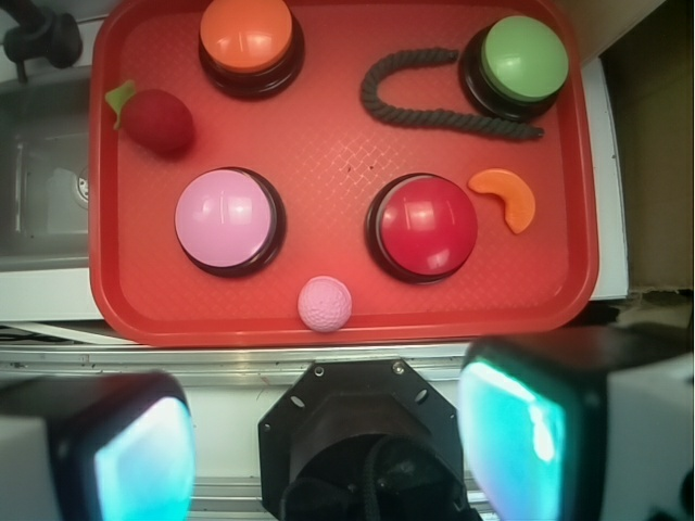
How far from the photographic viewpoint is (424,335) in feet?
0.910

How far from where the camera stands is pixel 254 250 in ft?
0.849

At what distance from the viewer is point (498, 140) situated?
290 mm

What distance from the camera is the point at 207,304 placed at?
28.2 centimetres

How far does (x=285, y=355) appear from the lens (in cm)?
28.1

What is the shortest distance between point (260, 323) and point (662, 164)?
356 mm

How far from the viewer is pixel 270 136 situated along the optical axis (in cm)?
28.6

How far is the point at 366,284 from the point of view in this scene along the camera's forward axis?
0.284 m

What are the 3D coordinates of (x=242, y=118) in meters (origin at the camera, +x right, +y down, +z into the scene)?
(-0.071, -0.119, 0.286)

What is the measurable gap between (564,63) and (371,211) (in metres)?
0.192

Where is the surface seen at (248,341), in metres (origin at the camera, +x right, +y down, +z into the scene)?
(-0.063, 0.058, 0.276)

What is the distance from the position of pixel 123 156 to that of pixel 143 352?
0.524 ft

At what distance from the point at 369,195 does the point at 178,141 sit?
153 millimetres

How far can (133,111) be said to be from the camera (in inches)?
9.82

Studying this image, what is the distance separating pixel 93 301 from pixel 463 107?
1.140 ft

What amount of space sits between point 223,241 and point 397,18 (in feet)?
0.779

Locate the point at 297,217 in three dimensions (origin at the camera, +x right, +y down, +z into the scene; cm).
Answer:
(-2.6, -3.8, 28.4)

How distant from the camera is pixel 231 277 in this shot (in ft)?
0.917
